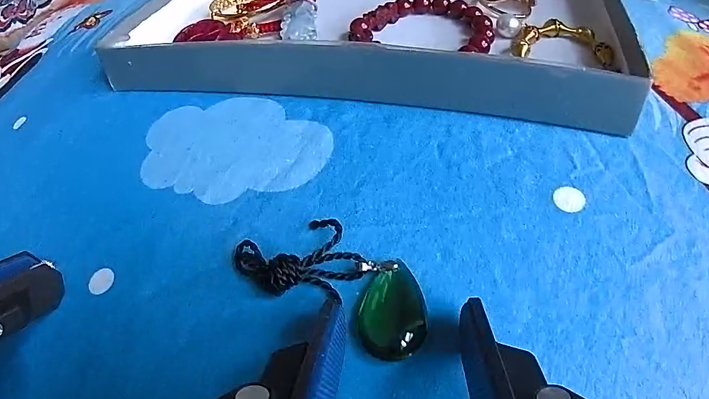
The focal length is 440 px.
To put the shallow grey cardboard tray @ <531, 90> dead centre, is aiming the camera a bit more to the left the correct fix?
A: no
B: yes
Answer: A
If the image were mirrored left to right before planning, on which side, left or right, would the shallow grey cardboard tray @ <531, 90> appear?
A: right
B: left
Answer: B
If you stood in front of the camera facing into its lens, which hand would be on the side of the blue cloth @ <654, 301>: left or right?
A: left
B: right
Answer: A
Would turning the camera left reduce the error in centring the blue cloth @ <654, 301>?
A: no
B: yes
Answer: A
